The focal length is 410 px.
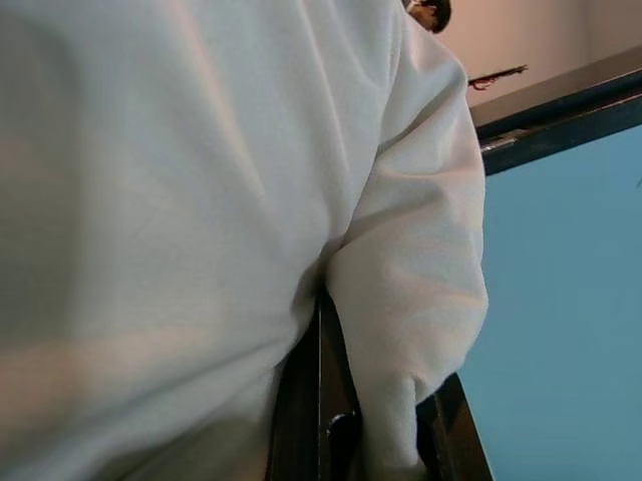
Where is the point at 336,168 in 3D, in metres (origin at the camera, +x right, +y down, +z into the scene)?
(0.003, -0.014, 0.083)

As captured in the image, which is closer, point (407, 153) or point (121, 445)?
point (121, 445)

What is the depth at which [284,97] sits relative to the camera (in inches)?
2.81

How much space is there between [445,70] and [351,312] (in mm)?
63

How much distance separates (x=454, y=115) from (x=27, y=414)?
0.351 feet

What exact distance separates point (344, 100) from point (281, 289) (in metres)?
0.04

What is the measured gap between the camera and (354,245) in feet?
0.30

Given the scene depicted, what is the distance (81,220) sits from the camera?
0.07m

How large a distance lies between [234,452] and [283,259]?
3.5cm

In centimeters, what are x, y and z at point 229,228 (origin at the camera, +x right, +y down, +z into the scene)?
(-1.5, -0.1, 6.7)

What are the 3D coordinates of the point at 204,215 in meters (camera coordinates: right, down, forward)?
(-0.019, -0.003, 0.067)

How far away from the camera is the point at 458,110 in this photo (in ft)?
0.34

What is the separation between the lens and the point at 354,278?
8.4 cm

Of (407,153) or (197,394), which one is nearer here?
(197,394)

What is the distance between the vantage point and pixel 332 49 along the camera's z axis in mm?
78

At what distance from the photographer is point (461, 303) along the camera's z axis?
69mm

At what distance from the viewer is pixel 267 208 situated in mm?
69

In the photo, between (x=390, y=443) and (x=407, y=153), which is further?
(x=407, y=153)

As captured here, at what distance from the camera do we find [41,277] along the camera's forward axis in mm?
66

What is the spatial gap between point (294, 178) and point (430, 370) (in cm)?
4.0

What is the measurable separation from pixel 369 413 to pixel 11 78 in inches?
2.86
